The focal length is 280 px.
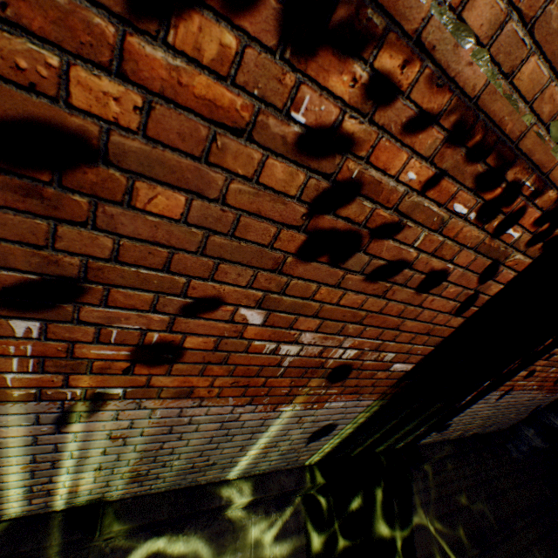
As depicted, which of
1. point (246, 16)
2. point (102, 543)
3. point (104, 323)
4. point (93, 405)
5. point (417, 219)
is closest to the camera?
point (246, 16)

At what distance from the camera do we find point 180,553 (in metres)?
2.17

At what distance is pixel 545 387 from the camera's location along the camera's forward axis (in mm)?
4004

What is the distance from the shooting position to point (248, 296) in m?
1.14

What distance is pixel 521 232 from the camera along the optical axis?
141cm

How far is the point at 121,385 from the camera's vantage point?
4.16 ft

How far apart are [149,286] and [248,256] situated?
1.18ft

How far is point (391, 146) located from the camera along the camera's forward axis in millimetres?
904

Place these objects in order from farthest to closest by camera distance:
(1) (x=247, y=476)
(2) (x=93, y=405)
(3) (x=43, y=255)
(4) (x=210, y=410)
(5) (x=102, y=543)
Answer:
(1) (x=247, y=476)
(5) (x=102, y=543)
(4) (x=210, y=410)
(2) (x=93, y=405)
(3) (x=43, y=255)

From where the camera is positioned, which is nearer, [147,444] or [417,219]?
[417,219]

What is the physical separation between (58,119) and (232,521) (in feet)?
10.1

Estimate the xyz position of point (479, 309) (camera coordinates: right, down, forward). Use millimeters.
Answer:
(1313, 197, 1823)

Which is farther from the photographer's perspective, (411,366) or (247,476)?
(247,476)

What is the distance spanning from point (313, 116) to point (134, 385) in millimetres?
1324

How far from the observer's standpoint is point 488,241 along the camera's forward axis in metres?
1.38

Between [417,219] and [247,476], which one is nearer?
[417,219]

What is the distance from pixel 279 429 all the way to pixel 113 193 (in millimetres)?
2000

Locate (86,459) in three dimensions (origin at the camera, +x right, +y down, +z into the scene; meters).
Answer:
(-1.09, 1.02, 1.59)

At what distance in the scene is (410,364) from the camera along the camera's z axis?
2.06m

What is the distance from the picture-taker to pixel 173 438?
1736mm

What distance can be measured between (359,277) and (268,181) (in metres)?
0.64

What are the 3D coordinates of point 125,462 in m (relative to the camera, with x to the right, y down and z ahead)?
(-0.96, 1.15, 1.75)

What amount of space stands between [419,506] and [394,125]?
15.2ft
